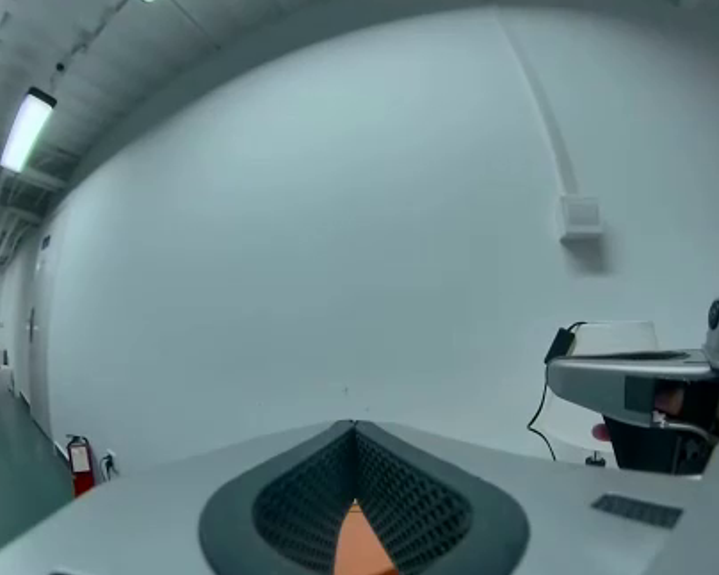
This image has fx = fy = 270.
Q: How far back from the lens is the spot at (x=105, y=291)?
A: It's 100.6 cm away.
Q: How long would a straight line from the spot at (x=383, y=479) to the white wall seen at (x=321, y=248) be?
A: Close to 61.0 cm.
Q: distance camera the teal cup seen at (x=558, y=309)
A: This image doesn't seem to have a teal cup in it.
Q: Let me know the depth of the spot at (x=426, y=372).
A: 54.0 cm or so.
